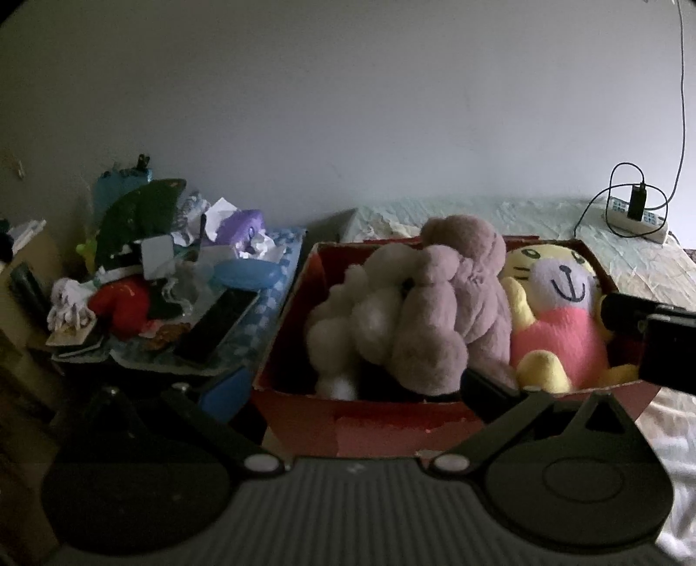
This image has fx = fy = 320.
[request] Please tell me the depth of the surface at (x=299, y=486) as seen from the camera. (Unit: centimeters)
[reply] around 5.2 centimeters
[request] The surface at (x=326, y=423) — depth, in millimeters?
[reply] around 198 millimeters
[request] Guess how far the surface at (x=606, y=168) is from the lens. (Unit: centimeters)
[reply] around 57.6 centimeters
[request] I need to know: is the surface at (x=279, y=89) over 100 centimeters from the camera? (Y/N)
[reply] N
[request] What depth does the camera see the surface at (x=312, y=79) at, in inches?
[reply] around 23.1 inches
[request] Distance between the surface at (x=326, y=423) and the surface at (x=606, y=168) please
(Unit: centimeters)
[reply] around 82.9 centimeters
